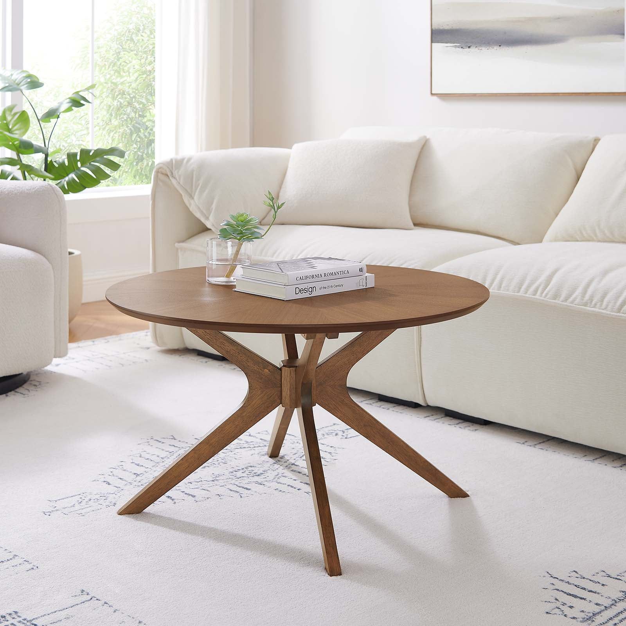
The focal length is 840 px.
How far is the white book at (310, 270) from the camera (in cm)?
171.7
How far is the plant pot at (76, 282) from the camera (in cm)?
353.5
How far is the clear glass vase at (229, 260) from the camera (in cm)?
188.6
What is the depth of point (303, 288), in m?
1.698
